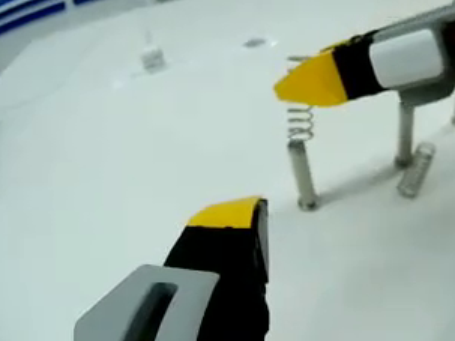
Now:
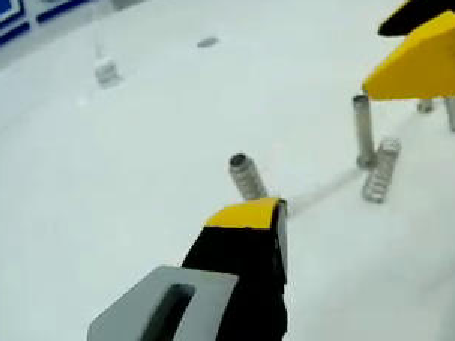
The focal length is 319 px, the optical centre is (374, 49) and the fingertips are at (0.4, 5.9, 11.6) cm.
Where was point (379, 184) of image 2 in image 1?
[413, 182]
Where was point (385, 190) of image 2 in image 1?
[418, 187]
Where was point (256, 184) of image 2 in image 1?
[307, 167]
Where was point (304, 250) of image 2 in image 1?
[338, 239]
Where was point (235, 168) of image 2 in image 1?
[293, 150]
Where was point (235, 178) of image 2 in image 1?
[292, 158]
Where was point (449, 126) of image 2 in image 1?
out of view
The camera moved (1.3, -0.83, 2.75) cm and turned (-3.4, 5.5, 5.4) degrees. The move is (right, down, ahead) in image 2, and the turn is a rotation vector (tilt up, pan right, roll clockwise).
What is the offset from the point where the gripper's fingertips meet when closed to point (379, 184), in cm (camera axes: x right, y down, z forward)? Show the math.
In image 1: (413, 182)
Lens distortion: significant, but it mostly cancels in the depth
Corrected for the turn = (413, 182) rotated by (3.4, -5.5, -5.4) degrees = (393, 157)
Disparity in y = 157 - 184 = -27 px
Pixels from centre = 157 - 49 = 108 px
Depth = (focal length * move down - pixels from centre * move ahead) / disparity = (319 * (-0.83) - 108 * 2.75) / (-27) = (-264.77 - 297) / (-27) = -561.77 / (-27) = 20.8 cm
Right of the camera: about 0.3 cm
Down from the camera: about 9.4 cm
Offset = (right, down, depth) - fingertips = (0.3, 9.4, 20.8) - (0.4, 5.9, 11.6) = (-0.1, 3.5, 9.2) cm
Between the fingers? no
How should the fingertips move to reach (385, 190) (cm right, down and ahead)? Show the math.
In image 1: (418, 187)
Lens distortion: significant, but it mostly cancels in the depth
Corrected for the turn = (418, 187) rotated by (3.4, -5.5, -5.4) degrees = (398, 161)
Disparity in y = 161 - 190 = -29 px
Pixels from centre = 161 - 49 = 112 px
Depth = (focal length * move down - pixels from centre * move ahead) / disparity = (319 * (-0.83) - 112 * 2.75) / (-29) = (-264.77 - 308) / (-29) = -572.77 / (-29) = 19.8 cm
Right of the camera: about 0.7 cm
Down from the camera: about 9.4 cm
Offset = (right, down, depth) - fingertips = (0.7, 9.4, 19.8) - (0.4, 5.9, 11.6) = (0.3, 3.5, 8.2) cm
Between the fingers? no
